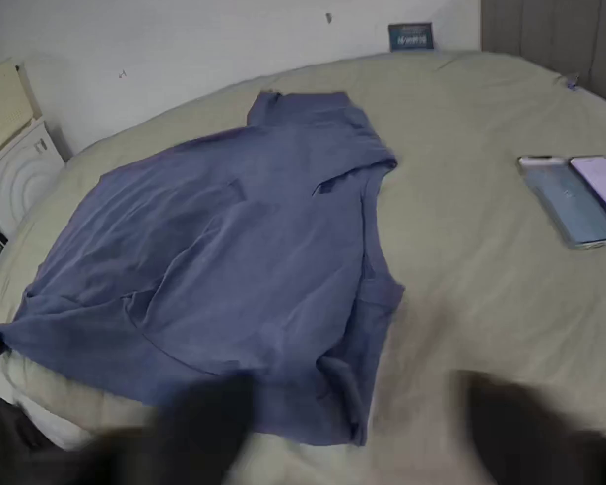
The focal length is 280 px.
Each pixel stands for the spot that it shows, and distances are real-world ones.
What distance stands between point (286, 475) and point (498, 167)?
0.340 meters

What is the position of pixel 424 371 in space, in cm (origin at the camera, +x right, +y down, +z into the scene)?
(7.5, 8.3, 15.5)

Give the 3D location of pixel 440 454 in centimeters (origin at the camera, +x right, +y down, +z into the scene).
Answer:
(8.0, 13.7, 12.9)

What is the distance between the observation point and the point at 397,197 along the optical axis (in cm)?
26.2

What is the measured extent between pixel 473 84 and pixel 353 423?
1.744 ft

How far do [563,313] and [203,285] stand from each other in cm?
31.8

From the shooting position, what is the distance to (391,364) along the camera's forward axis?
16.5 cm

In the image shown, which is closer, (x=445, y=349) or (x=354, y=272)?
(x=445, y=349)

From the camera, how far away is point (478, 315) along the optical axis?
0.164m

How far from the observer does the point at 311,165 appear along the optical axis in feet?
1.083

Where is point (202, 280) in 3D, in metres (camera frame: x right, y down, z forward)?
(-0.103, 0.038, 0.275)

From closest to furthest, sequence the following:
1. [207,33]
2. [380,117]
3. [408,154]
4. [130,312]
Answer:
[130,312], [408,154], [380,117], [207,33]

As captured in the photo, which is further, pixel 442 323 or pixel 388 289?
pixel 388 289

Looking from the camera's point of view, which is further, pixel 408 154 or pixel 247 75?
pixel 247 75

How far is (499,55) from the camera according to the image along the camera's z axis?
1.500 ft

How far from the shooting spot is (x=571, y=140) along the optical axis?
8.99 inches

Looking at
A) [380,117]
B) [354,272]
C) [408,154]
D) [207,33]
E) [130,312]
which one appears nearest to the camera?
[354,272]

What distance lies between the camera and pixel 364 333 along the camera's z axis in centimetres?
20.2

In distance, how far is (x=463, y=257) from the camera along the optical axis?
0.645 ft

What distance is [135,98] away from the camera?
1124 millimetres

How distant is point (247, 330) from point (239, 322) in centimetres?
1.2

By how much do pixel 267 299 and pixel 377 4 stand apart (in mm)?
1129

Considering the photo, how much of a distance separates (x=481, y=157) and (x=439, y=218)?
11.3cm
